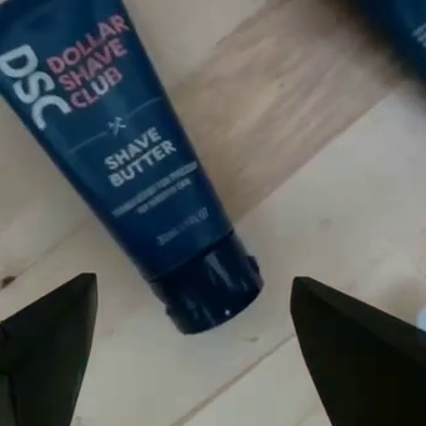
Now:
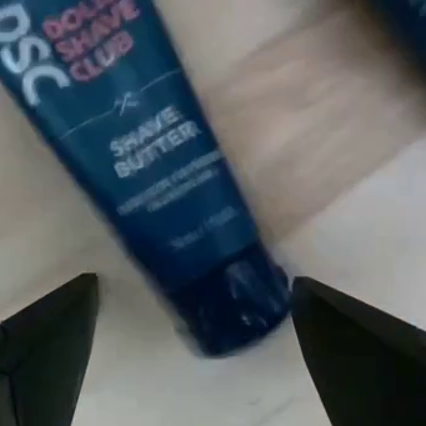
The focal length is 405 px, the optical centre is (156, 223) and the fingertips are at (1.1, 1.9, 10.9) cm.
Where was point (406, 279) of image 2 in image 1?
[380, 224]
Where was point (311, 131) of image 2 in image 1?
[287, 97]
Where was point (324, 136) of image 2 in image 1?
[298, 101]
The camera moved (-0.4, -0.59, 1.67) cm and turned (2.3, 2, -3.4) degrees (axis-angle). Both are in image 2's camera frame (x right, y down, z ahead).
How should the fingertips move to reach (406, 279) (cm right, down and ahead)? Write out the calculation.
Match in image 1: (380, 224)
Lens distortion: small
Without the rotation = (380, 224) rotated by (-2.3, -2, 3.4) degrees = (361, 253)
Disparity in x = 361 − 406 = -45 px
Pixels from centre = 361 − 156 = 205 px
Depth = (focal length × move right − pixels from centre × move ahead) ÷ disparity = (405 × (-0.4) − 205 × 1.67) ÷ (-45) = (-162 − 342.35) ÷ (-45) = -504.35 ÷ (-45) = 11.2 cm
Right of the camera = (x − centre x) × depth ÷ focal length = (406 − 156) × 11.2 ÷ 405 = 6.9 cm
Down from the camera = (y − centre y) × depth ÷ focal length = (279 − 223) × 11.2 ÷ 405 = 1.5 cm
Offset = (right, down, depth) − fingertips = (6.9, 1.5, 11.2) − (1.1, 1.9, 10.9) = (5.8, -0.4, 0.3) cm
Between the fingers? no
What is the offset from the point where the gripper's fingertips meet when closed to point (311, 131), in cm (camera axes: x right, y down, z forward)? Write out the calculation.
Match in image 1: (287, 97)
Lens distortion: small
Without the rotation = (287, 97) rotated by (-2.3, -2, 3.4) degrees = (277, 123)
Disparity in x = 277 − 311 = -34 px
Pixels from centre = 277 − 156 = 121 px
Depth = (focal length × move right − pixels from centre × move ahead) ÷ disparity = (405 × (-0.4) − 121 × 1.67) ÷ (-34) = (-162 − 202.07) ÷ (-34) = -364.07 ÷ (-34) = 10.7 cm
Right of the camera = (x − centre x) × depth ÷ focal length = (311 − 156) × 10.7 ÷ 405 = 4.1 cm
Down from the camera = (y − centre y) × depth ÷ focal length = (131 − 223) × 10.7 ÷ 405 = -2.4 cm
Offset = (right, down, depth) − fingertips = (4.1, -2.4, 10.7) − (1.1, 1.9, 10.9) = (3.0, -4.3, -0.2) cm
Between the fingers? no
